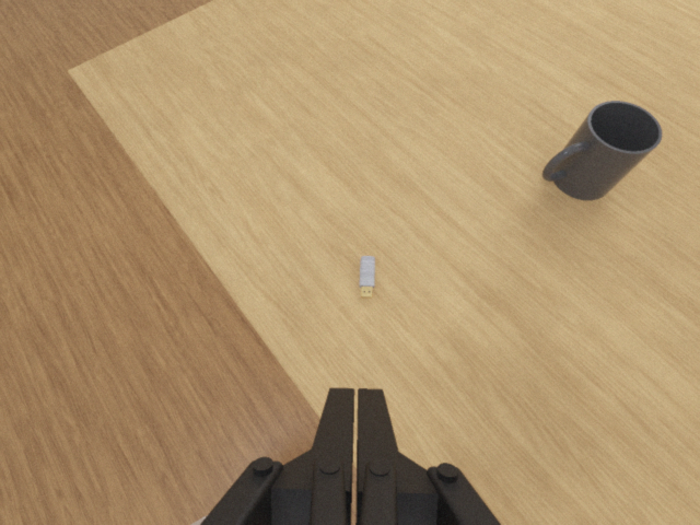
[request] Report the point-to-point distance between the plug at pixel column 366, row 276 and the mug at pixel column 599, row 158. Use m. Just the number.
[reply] 0.277
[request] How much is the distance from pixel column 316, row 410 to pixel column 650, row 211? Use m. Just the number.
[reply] 0.449
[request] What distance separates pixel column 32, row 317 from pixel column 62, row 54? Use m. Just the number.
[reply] 1.338
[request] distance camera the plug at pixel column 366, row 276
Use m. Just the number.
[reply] 0.401
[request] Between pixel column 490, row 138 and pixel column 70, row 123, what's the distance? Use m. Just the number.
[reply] 1.800
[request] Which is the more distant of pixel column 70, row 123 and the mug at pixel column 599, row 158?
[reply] pixel column 70, row 123
